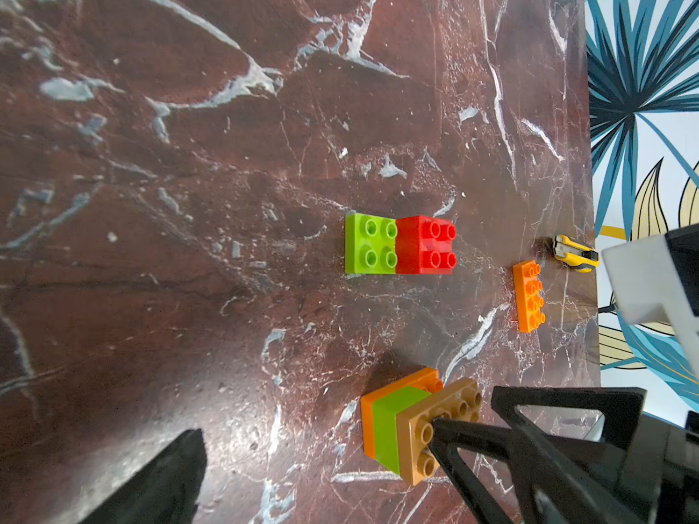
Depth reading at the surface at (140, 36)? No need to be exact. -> That's 12cm.
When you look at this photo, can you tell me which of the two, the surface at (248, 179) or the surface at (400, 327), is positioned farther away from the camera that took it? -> Looks like the surface at (400, 327).
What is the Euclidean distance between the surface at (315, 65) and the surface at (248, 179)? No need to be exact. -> 7cm or so.
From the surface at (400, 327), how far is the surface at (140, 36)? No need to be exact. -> ~19cm
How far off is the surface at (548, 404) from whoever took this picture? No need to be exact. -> I'd say 19cm.
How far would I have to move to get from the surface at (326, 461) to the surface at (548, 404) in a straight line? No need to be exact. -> I'd say 14cm.
